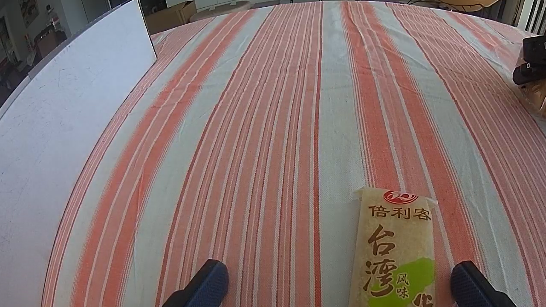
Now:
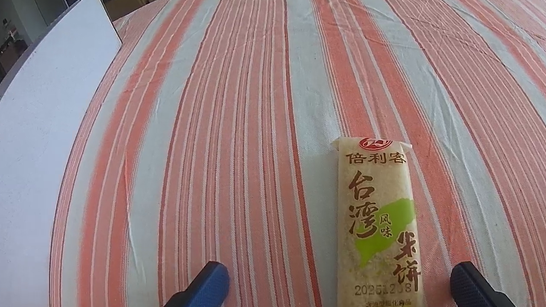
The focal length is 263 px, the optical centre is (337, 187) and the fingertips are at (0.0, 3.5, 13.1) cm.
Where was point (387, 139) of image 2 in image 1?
[412, 193]
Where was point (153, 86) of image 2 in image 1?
[181, 106]
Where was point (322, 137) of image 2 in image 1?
[345, 185]
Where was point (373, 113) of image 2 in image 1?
[400, 164]
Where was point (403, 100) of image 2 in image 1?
[432, 153]
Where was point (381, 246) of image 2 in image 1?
out of view
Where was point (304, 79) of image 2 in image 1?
[333, 121]
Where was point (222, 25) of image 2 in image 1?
[257, 56]
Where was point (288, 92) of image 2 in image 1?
[315, 133]
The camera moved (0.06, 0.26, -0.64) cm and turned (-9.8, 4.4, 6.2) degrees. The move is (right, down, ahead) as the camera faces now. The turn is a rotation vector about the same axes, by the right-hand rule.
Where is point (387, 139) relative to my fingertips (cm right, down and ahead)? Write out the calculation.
Same point in image 1: (412, 193)
Lens distortion: small
Corrected for the turn = (412, 193) rotated by (9.8, -4.4, -6.2) degrees = (389, 141)
Disparity in x = 389 - 387 = 2 px, too small to triangulate
Depth by eye ≈ 14.5 cm
Right of the camera = (x - centre x) × depth / focal length = (387 - 337) × 14.5 / 263 = 2.8 cm
Down from the camera = (y - centre y) × depth / focal length = (139 - 187) × 14.5 / 263 = -2.6 cm
Offset = (right, down, depth) - fingertips = (2.8, -2.6, 14.5) - (0.0, 3.5, 13.1) = (2.8, -6.1, 1.4) cm
Between the fingers? no
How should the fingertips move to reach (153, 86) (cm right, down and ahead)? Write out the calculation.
Same point in image 1: (181, 106)
Lens distortion: too large to triangulate
Depth by eye ≈ 17.1 cm
Right of the camera ≈ -15.8 cm
Down from the camera ≈ -8.6 cm
Offset = (right, down, depth) - fingertips = (-15.8, -8.6, 17.1) - (0.0, 3.5, 13.1) = (-15.8, -12.1, 4.0) cm
Between the fingers? no
